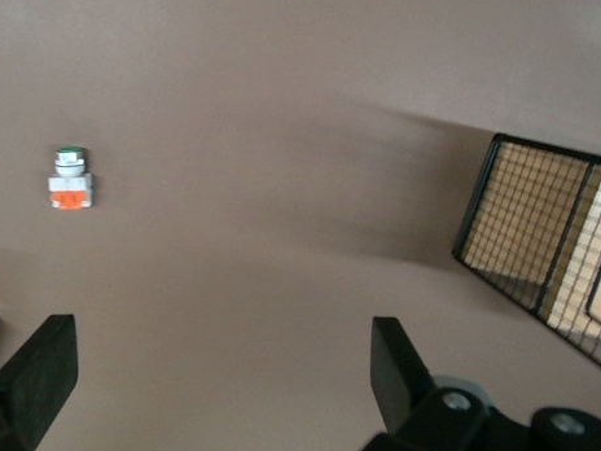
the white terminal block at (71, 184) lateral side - left
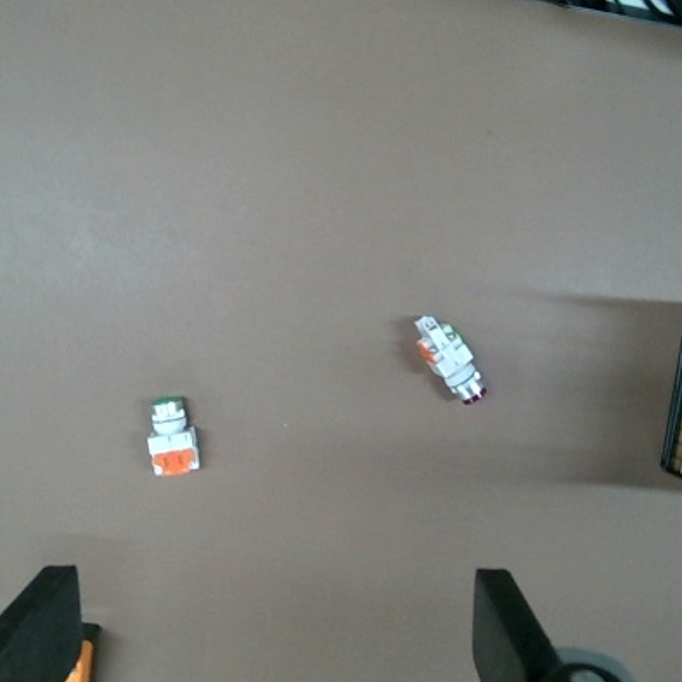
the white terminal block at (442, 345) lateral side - right
